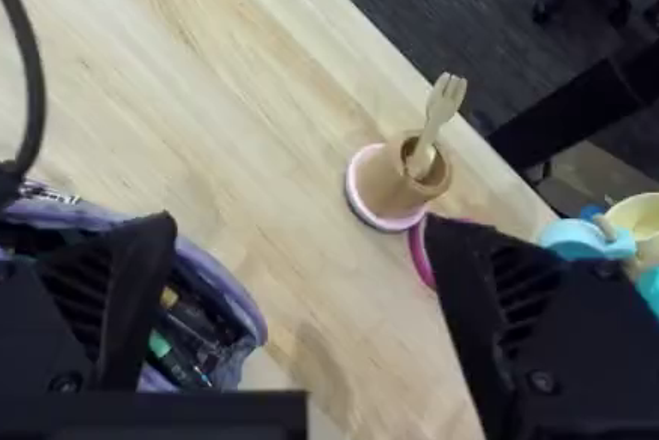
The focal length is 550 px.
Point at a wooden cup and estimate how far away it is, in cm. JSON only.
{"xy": [393, 193], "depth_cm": 43.5}
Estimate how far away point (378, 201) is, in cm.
45.1
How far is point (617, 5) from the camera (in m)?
2.211
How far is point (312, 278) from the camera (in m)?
0.438
